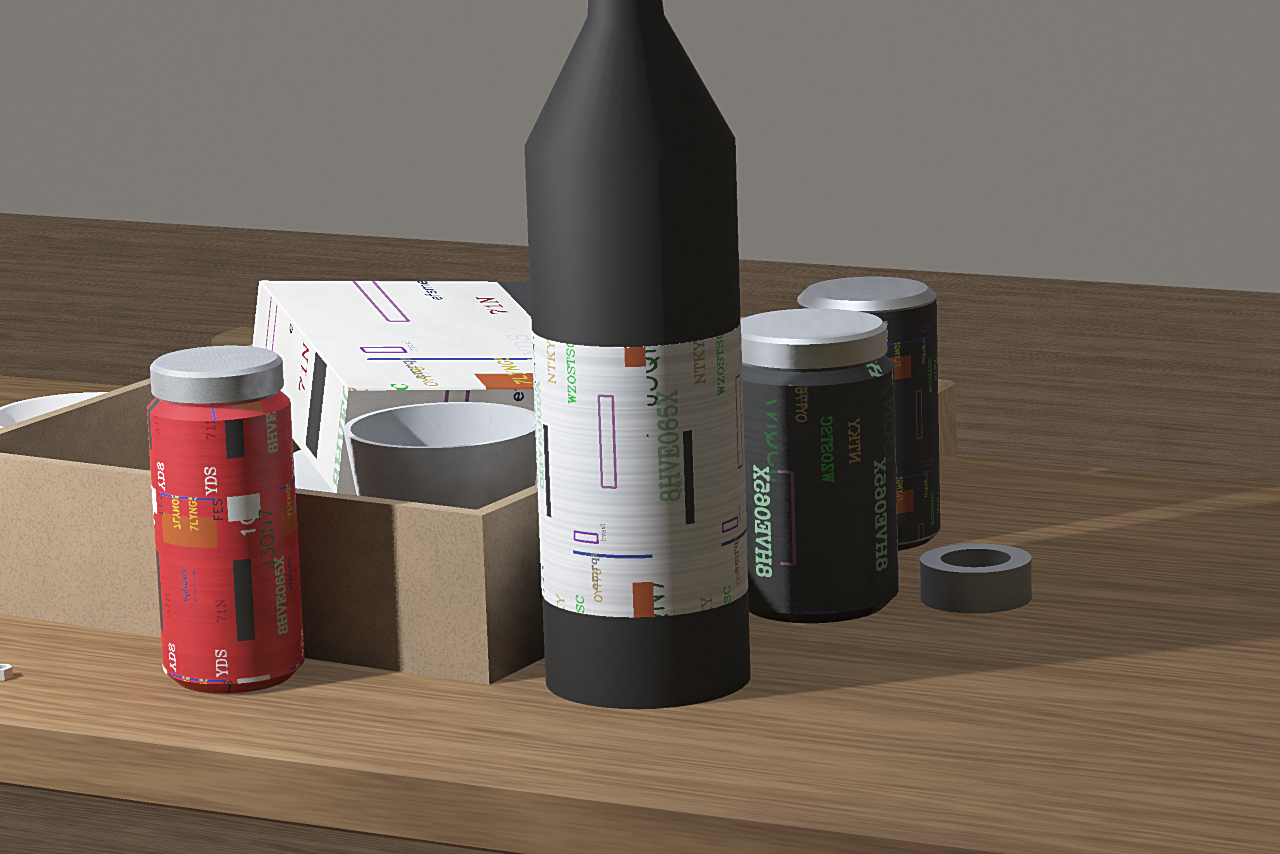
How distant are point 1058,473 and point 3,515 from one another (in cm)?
54.5

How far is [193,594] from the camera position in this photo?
1.754 m

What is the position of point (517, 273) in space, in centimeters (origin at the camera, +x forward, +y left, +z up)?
(690.5, 20.5, 25.7)

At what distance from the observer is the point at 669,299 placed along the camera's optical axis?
1.688 meters

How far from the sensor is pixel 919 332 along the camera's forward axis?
1939 mm

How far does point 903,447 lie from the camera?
76.57 inches

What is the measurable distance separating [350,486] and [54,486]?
0.467 ft

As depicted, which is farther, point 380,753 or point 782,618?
point 782,618

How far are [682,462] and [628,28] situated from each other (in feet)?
0.590

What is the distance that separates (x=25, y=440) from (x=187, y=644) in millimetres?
225

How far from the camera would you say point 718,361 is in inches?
67.25

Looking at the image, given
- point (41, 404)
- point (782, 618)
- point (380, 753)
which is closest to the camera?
point (380, 753)

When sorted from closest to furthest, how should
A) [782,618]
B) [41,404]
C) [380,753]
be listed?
[380,753]
[782,618]
[41,404]

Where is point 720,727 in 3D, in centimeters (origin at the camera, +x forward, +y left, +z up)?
(169.8, -3.3, -12.4)

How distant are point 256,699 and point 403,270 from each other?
205.68 inches

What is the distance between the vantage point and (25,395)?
2.353 m

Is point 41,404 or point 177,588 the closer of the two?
point 177,588

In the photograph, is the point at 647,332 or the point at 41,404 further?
the point at 41,404

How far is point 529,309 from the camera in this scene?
80.72 inches

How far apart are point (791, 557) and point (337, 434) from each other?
234 millimetres

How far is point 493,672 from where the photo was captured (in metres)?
1.770

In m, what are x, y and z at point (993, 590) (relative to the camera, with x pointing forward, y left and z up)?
(1.849, -0.158, -0.073)

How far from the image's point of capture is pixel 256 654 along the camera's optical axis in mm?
1761
